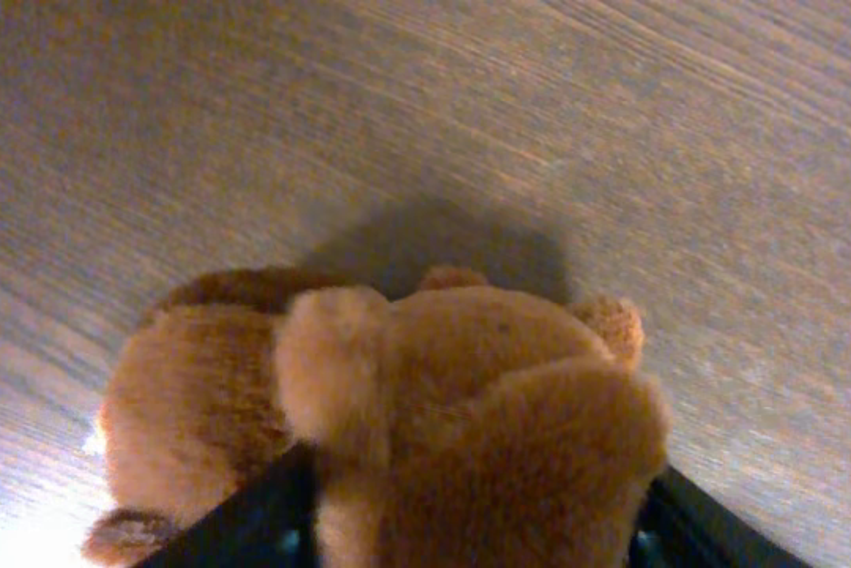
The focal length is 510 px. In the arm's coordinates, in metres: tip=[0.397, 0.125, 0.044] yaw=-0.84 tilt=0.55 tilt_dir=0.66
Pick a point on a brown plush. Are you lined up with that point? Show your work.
Brown plush: pixel (465, 396)
Spot straight below the gripper: (468, 466)
Offset right in the picture ≈ -0.002 m
Offset up in the picture ≈ 0.015 m
Picture right, in the arm's axes = (cos(yaw), sin(yaw)) = (cos(-0.84), sin(-0.84)) = (0.667, -0.745)
Picture up, in the arm's axes = (-sin(yaw), cos(yaw)) = (0.745, 0.667)
Move = offset right × picture right + offset up × picture up = -0.002 × (0.667, -0.745) + 0.015 × (0.745, 0.667) = (0.010, 0.011) m
Target = tip + move = (0.397, 0.125) + (0.010, 0.011) = (0.407, 0.136) m
Length of the move = √(0.010² + 0.011²) = 0.015 m
Lined up (within 0.02 m)? 0.015 < 0.02, so yes
